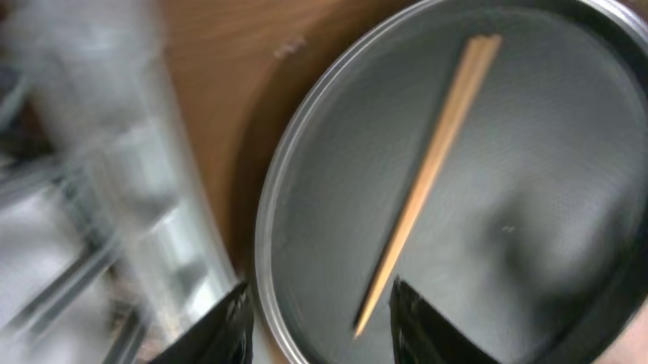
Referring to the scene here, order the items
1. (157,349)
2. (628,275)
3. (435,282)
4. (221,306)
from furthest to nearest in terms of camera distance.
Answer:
(628,275) → (435,282) → (157,349) → (221,306)

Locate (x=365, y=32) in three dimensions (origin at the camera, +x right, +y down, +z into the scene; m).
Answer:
(0.026, -0.099, 0.215)

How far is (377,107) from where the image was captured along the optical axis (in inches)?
8.94

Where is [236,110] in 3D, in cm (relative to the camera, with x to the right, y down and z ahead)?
(-5.7, -4.7, 21.1)

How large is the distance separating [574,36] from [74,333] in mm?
407

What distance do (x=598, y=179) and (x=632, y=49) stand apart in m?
0.102

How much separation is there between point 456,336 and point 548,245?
0.277m

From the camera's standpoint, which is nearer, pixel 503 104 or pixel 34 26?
pixel 34 26

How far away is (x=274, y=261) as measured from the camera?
0.236m

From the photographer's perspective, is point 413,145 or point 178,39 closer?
point 178,39

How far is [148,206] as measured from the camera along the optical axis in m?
0.208

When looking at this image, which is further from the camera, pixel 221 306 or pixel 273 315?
pixel 273 315

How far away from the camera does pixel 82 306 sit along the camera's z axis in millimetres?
214

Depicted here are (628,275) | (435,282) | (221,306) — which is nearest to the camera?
(221,306)

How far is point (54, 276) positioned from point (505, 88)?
0.332 m

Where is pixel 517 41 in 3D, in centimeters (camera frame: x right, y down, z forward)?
(13.8, -10.1, 23.3)

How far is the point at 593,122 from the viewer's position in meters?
0.261

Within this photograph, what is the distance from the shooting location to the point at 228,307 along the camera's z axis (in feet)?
0.245

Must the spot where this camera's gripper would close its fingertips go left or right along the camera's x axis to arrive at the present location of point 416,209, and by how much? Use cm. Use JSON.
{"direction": "right", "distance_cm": 7.1}

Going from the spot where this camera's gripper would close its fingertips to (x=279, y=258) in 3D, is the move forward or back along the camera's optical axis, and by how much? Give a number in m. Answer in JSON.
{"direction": "forward", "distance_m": 0.141}

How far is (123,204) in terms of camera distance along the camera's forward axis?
204mm

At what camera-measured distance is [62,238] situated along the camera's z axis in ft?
0.653

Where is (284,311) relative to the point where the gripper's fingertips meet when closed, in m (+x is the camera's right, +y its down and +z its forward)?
(-0.030, 0.063, 0.149)

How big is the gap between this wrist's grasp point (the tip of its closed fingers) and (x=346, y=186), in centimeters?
14.5

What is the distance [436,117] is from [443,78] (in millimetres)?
28

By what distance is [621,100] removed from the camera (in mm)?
258

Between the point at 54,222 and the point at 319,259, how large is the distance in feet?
0.555
